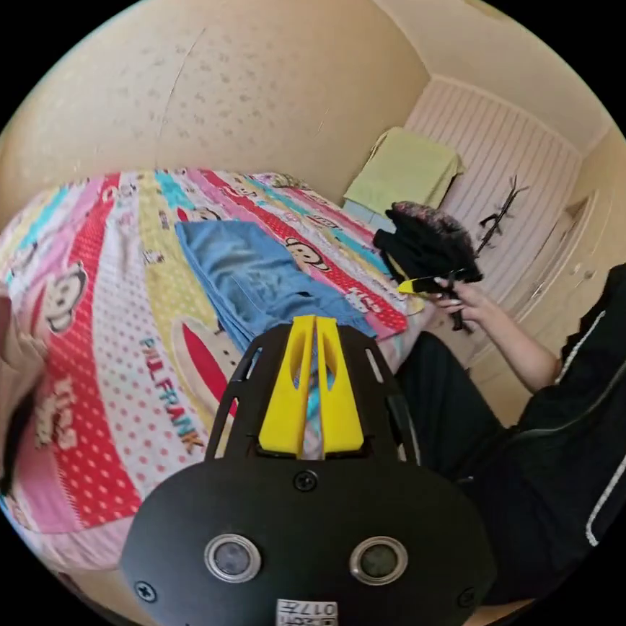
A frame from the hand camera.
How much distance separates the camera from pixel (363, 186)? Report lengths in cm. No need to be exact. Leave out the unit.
256
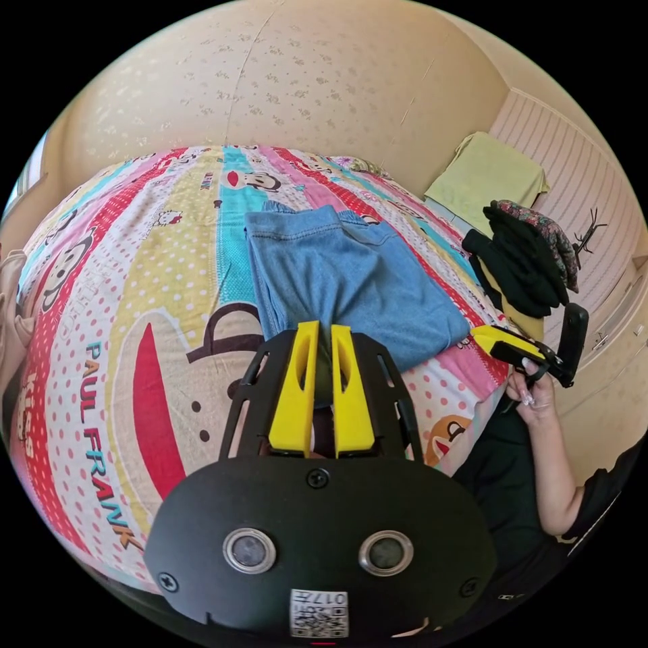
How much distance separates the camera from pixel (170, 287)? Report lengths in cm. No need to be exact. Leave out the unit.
19
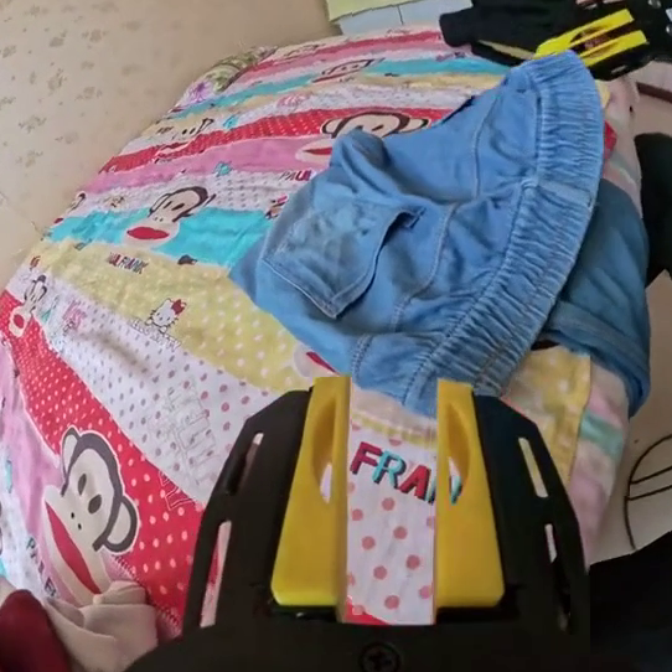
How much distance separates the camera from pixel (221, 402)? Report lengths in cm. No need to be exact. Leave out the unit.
37
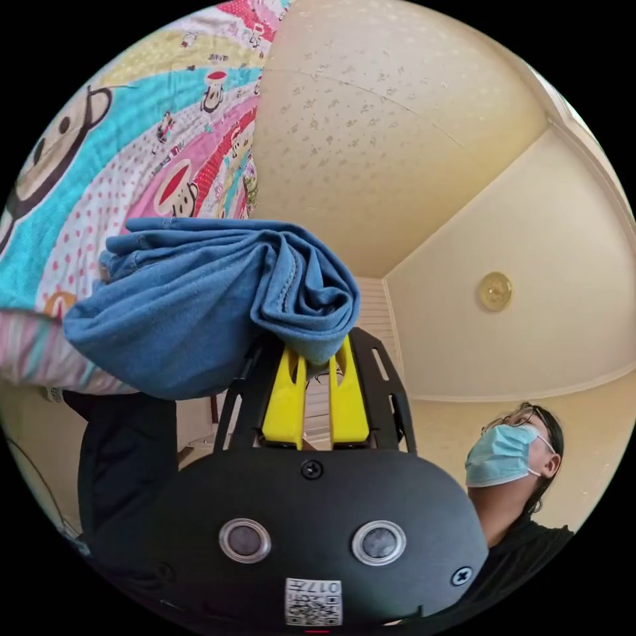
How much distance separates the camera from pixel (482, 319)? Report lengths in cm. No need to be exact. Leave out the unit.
181
